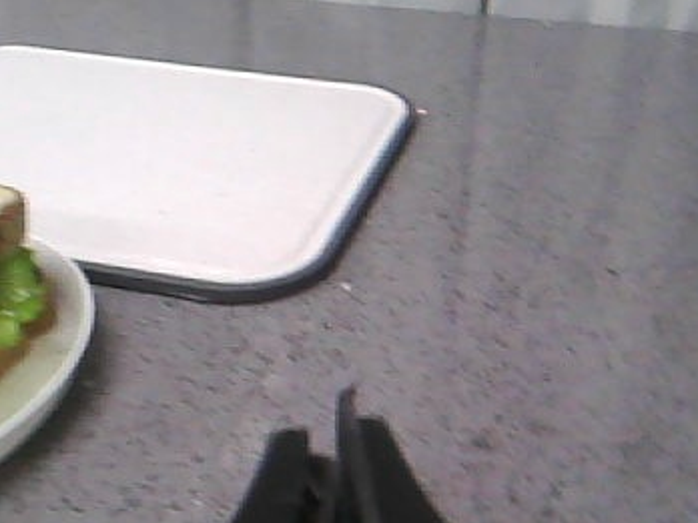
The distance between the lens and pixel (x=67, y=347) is 37cm.
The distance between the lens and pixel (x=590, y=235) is 47cm.
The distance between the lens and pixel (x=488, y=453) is 34cm.
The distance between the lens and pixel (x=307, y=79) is 62cm.
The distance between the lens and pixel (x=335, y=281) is 43cm.
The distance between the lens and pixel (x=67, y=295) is 39cm.
